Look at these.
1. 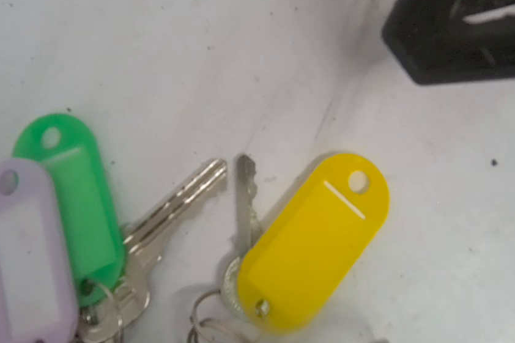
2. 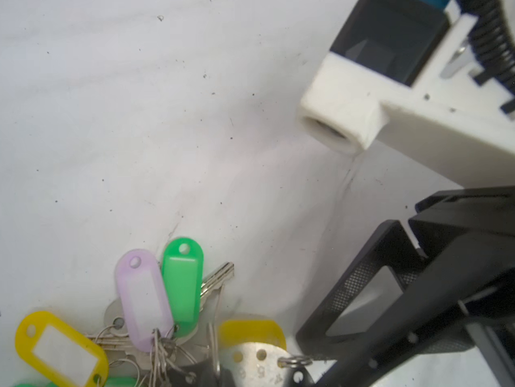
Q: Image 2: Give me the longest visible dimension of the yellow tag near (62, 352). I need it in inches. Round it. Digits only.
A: 2
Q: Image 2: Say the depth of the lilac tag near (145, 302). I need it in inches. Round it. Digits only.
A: 5
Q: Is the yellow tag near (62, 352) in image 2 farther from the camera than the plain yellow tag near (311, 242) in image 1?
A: yes
